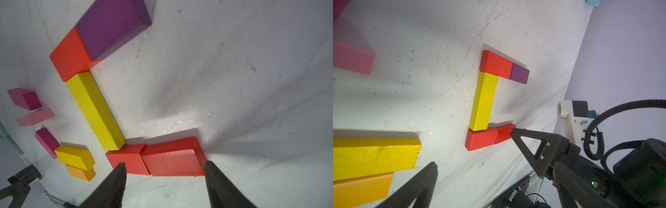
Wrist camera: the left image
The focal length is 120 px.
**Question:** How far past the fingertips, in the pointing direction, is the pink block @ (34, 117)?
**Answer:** 90 mm

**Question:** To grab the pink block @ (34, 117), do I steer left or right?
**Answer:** left

